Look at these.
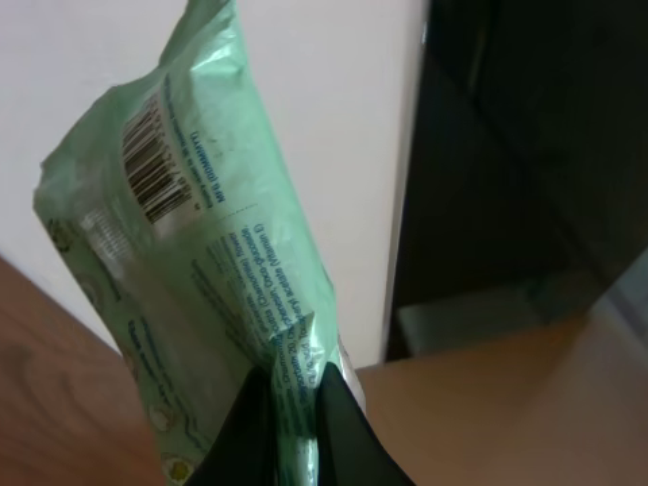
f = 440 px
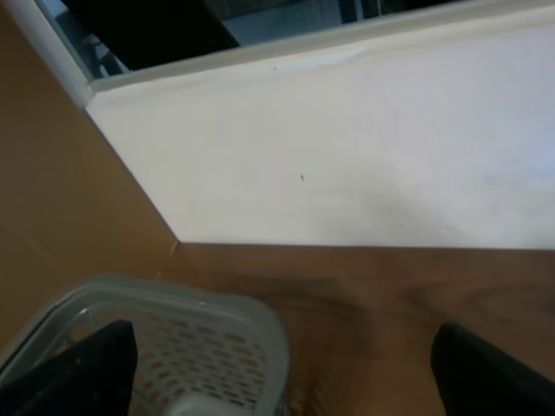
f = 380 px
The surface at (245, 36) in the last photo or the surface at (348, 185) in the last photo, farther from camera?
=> surface at (348, 185) in the last photo
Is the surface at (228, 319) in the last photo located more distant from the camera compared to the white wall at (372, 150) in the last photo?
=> Nope
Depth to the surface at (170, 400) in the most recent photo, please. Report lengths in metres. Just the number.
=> 0.540
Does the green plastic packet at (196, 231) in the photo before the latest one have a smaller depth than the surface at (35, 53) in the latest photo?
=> Yep
